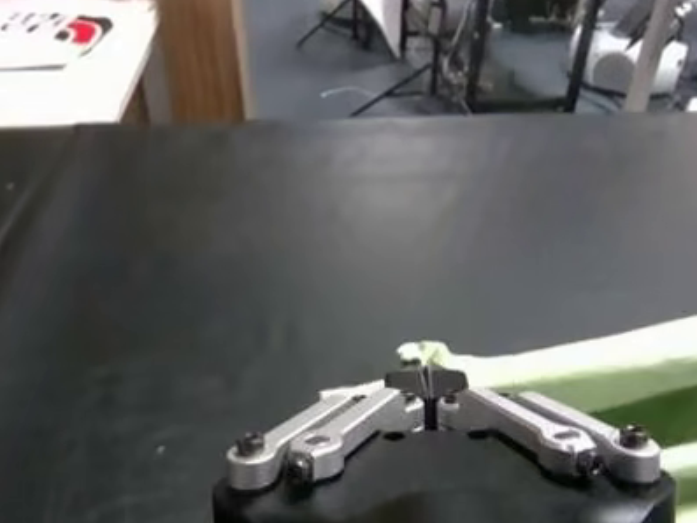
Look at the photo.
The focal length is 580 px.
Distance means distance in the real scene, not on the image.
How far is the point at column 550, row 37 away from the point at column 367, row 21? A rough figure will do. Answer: roughly 120 centimetres
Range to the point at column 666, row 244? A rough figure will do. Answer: roughly 43 centimetres
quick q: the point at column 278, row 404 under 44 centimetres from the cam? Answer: yes
